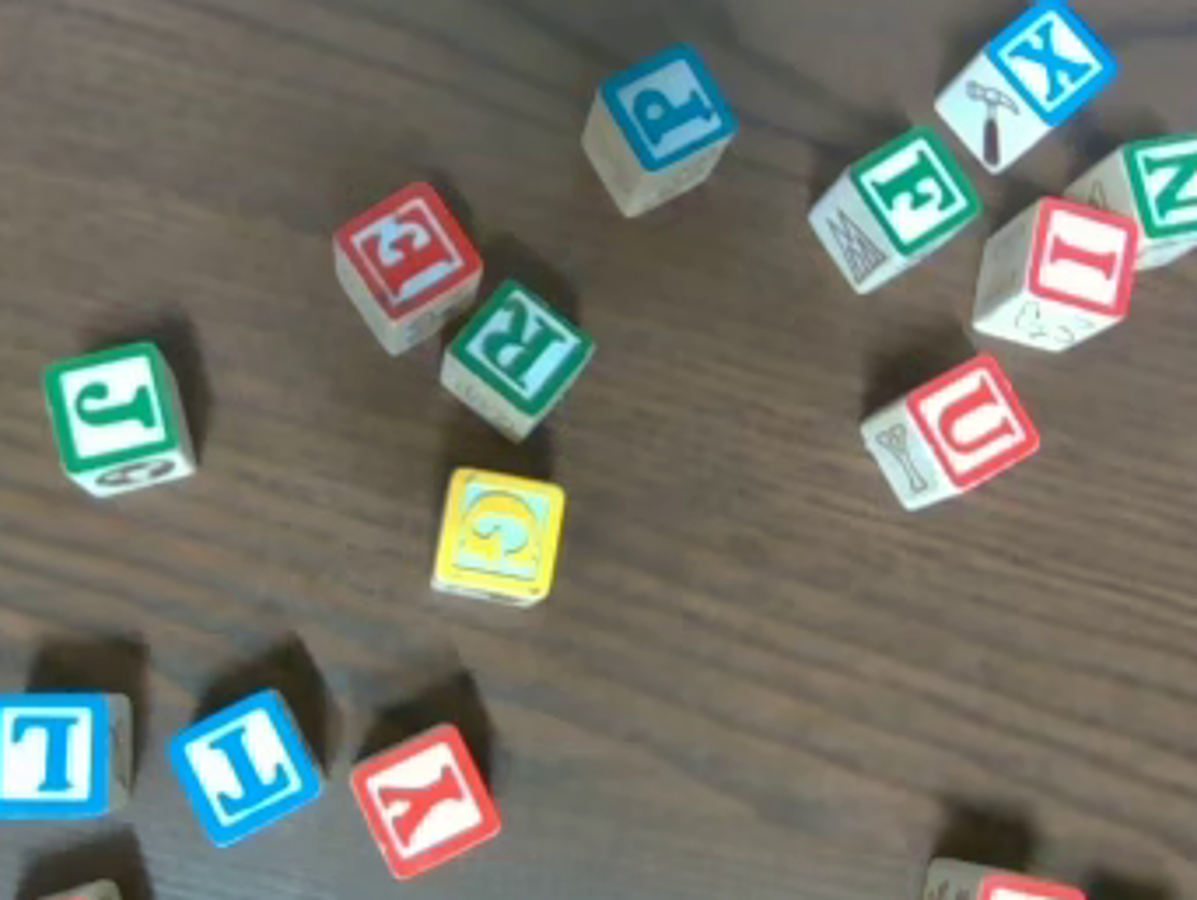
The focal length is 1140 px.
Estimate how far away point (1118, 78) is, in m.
0.354
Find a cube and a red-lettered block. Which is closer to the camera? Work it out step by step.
Cube: pixel (1044, 64), depth ~ 31.9 cm
Red-lettered block: pixel (425, 796), depth ~ 28.6 cm
Depths: 28.6 < 31.9
Closer to the camera: red-lettered block
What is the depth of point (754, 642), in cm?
32.8
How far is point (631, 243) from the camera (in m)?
0.336
